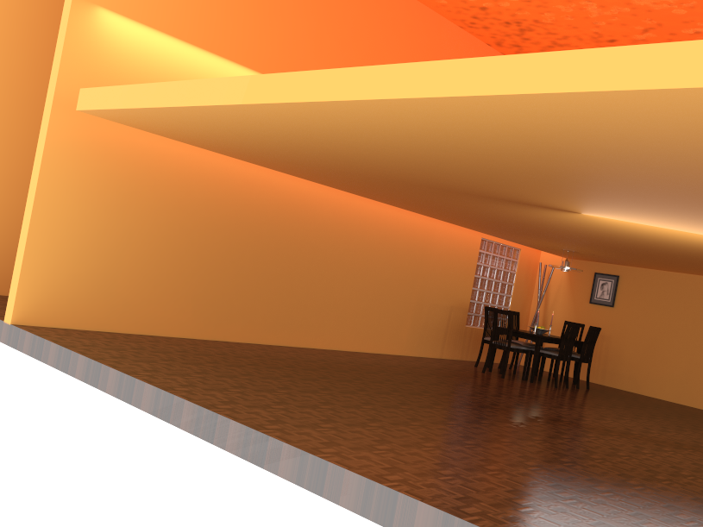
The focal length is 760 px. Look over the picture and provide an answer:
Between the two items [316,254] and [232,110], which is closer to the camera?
[232,110]

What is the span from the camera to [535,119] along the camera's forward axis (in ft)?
11.5

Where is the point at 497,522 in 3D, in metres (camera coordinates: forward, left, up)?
(3.10, -0.58, -1.04)

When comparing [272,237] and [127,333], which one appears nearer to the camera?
[127,333]

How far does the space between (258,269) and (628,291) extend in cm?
577

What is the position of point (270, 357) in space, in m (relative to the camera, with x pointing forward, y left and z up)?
(6.96, 0.74, -0.86)

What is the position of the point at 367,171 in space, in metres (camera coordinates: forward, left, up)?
(6.14, -0.12, 0.74)

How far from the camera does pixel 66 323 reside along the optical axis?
6.28 meters

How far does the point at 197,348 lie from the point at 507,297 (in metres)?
5.99

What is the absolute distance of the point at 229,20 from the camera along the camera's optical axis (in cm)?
711

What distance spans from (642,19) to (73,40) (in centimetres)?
597

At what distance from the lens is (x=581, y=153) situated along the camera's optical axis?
13.3 ft

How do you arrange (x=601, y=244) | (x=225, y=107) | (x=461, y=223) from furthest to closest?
1. (x=461, y=223)
2. (x=601, y=244)
3. (x=225, y=107)

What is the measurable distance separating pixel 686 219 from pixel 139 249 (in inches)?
175

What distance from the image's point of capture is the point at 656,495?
4207 millimetres

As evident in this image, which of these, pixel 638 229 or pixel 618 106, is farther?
pixel 638 229

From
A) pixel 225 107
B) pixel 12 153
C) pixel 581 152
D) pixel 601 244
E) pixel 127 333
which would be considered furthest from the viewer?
pixel 601 244

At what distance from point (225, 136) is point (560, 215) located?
2985mm

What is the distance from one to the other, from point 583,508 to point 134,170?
4.62 meters

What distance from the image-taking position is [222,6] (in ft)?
23.0

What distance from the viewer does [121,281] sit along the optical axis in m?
6.61

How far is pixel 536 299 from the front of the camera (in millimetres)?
11802

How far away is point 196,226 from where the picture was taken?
7117mm
